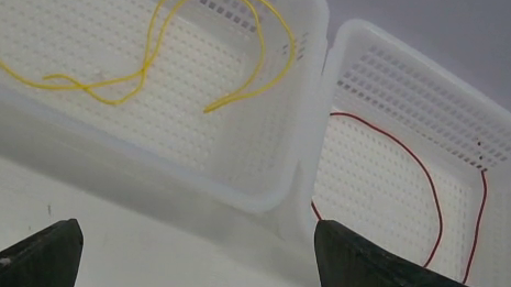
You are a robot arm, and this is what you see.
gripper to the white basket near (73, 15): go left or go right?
Left.

